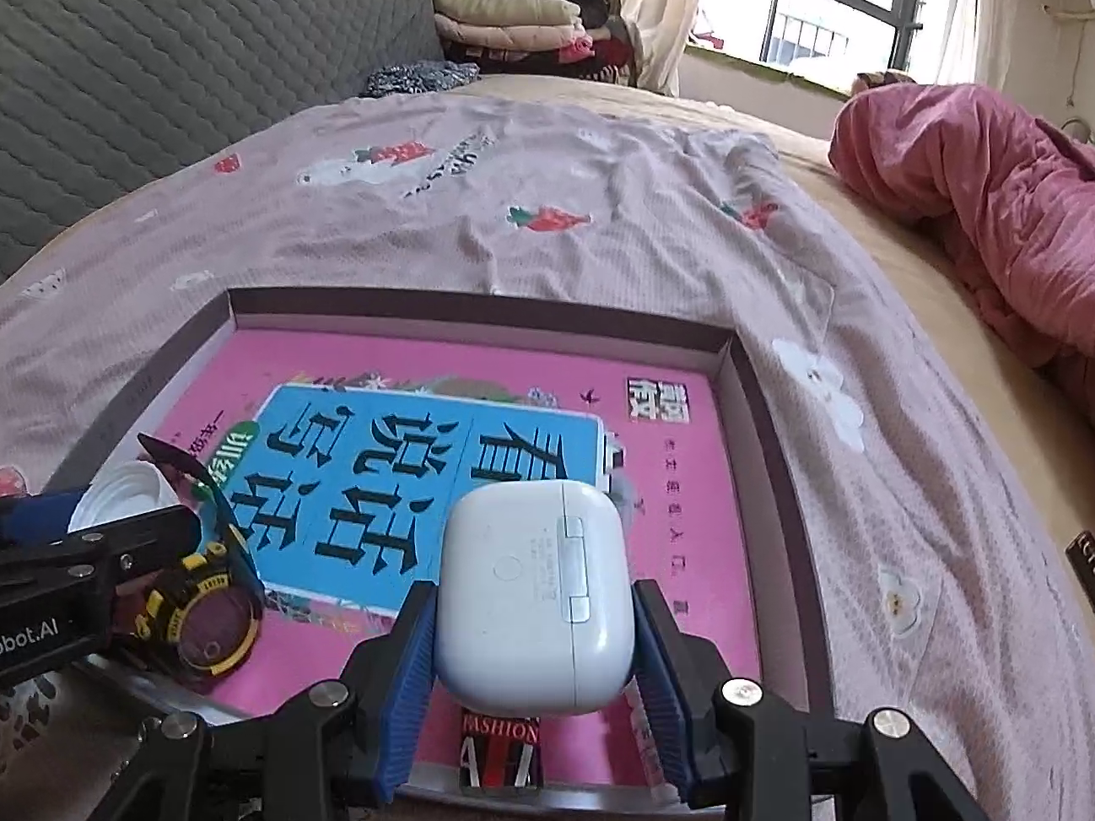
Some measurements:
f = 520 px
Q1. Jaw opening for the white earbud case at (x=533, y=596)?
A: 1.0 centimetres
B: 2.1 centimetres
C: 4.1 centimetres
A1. C: 4.1 centimetres

